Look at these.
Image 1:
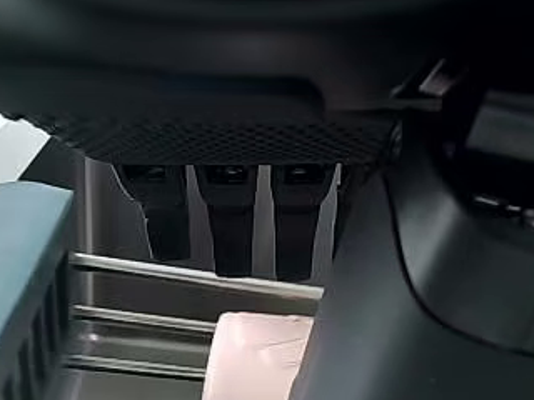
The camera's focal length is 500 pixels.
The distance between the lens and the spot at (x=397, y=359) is 6.5 centimetres.
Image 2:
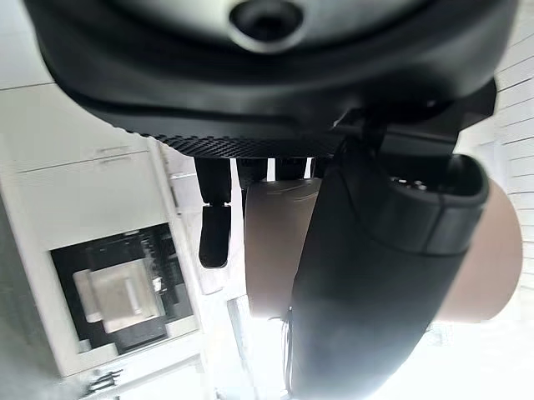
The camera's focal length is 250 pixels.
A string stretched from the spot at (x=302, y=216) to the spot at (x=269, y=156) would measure 3.0 centimetres.
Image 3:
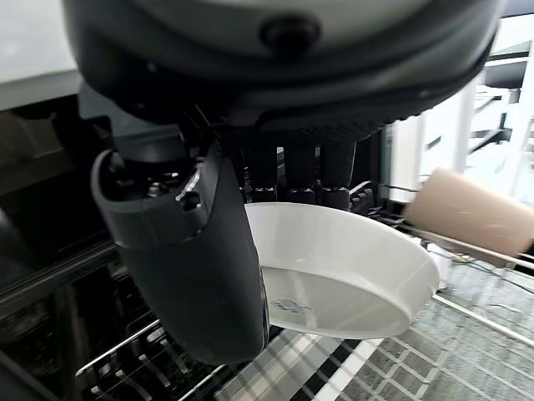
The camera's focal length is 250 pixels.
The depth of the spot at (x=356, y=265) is 10.8 centimetres.
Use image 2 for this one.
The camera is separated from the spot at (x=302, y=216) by 10.9 centimetres.
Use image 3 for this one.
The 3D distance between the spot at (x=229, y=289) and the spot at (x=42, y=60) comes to 14.5 centimetres.
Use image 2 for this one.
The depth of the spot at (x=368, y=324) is 7.1 centimetres.
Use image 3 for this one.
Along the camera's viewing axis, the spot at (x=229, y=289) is 6.8 centimetres out.
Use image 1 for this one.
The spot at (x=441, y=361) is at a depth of 6.2 centimetres.
